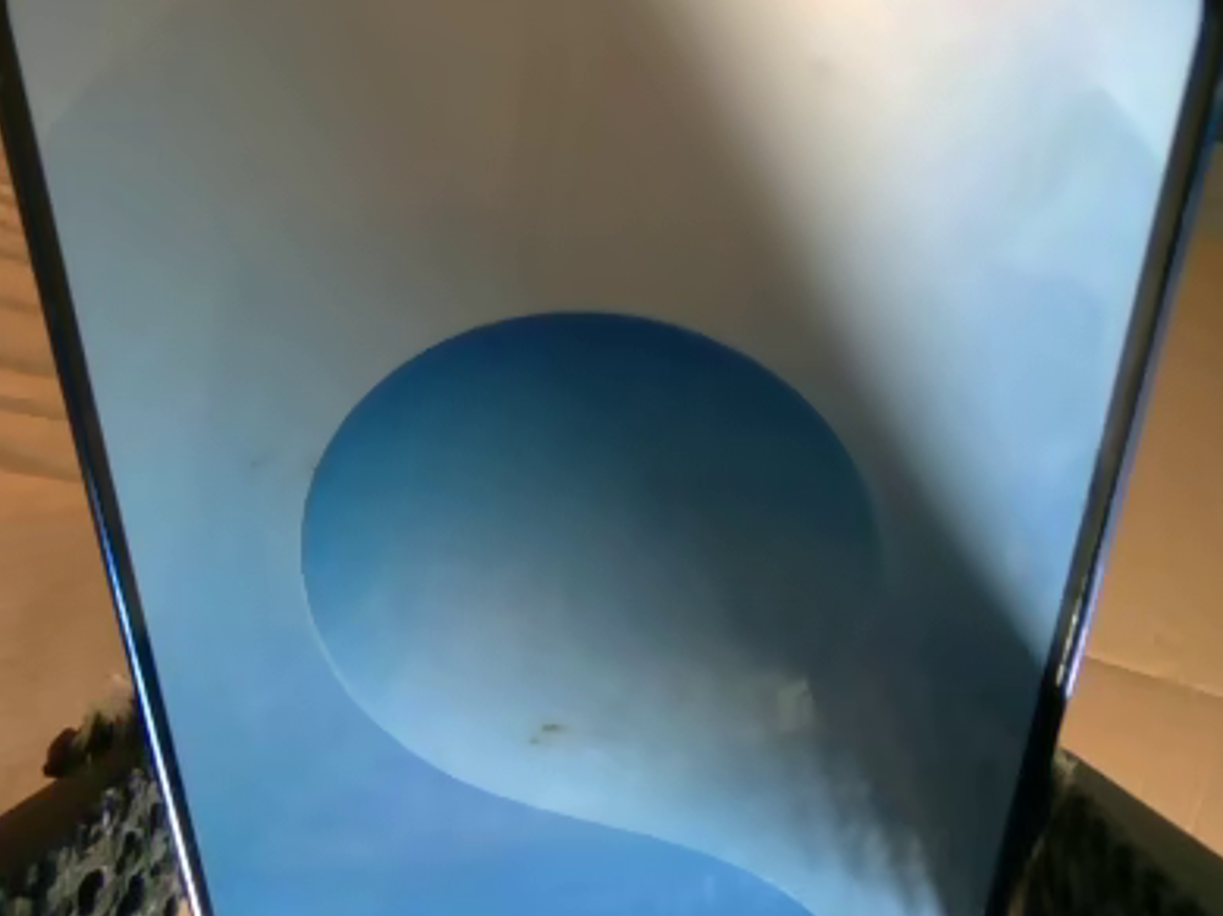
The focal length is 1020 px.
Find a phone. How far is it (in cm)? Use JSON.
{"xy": [606, 205], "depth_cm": 6.8}
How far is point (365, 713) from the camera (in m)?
0.084
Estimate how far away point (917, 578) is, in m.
0.078
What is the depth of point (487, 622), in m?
0.080
